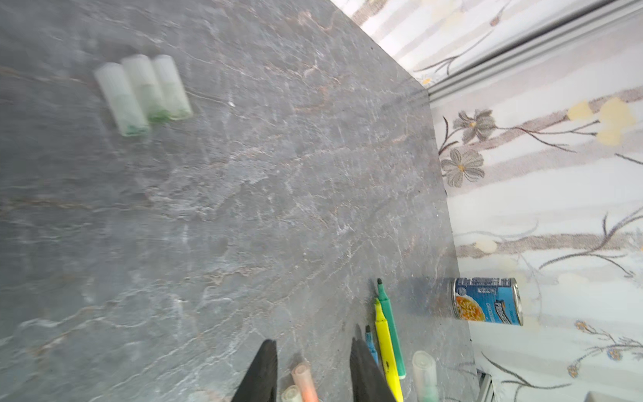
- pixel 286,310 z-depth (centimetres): 22
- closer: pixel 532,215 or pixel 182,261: pixel 182,261
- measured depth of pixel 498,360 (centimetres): 67
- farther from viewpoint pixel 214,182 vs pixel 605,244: pixel 605,244
